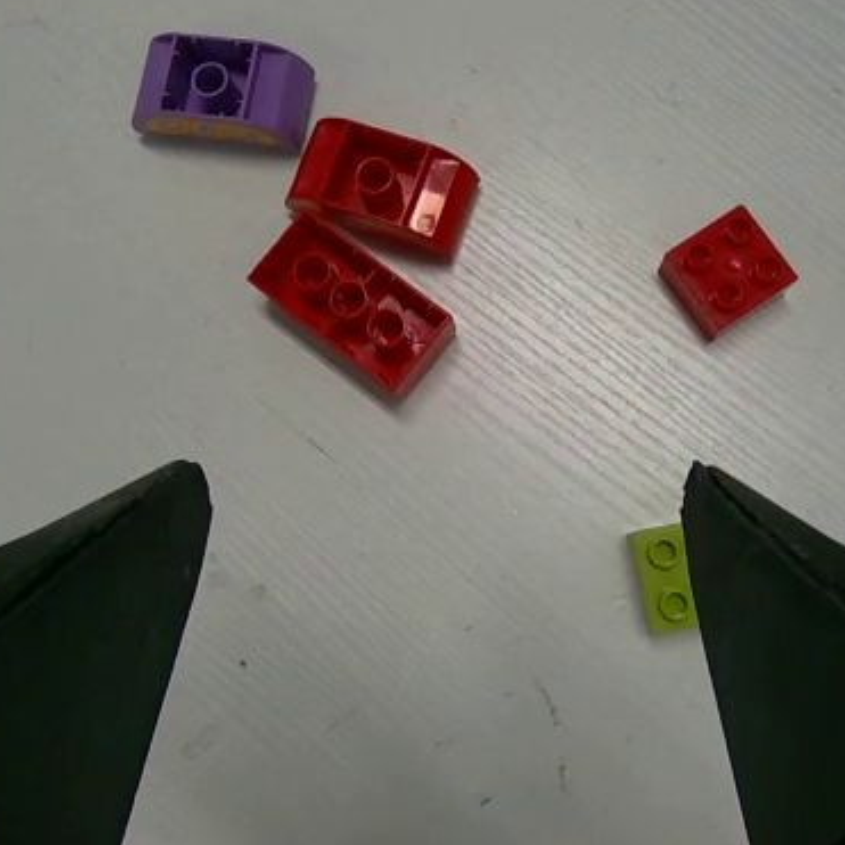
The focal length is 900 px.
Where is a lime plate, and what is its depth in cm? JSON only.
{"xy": [663, 577], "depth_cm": 27.6}
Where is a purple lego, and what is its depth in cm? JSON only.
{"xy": [222, 87], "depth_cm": 31.3}
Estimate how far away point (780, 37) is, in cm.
32.5
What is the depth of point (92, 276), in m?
0.326
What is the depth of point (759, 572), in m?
0.112
